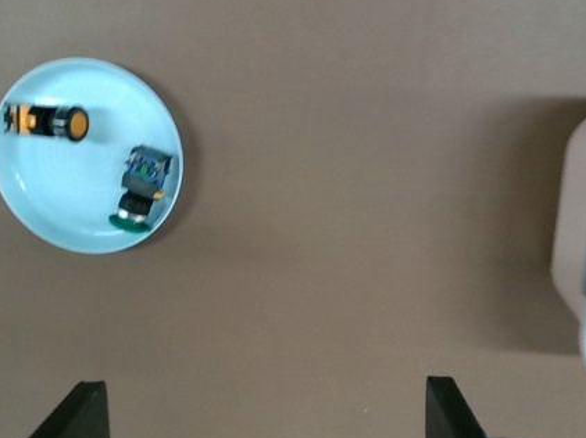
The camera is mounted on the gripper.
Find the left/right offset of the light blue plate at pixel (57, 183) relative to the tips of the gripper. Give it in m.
Something like 0.233m to the left.

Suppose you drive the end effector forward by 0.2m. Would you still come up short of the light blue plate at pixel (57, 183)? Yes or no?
yes

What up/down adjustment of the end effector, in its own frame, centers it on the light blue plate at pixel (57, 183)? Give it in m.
It's 0.033m up in the gripper's frame.

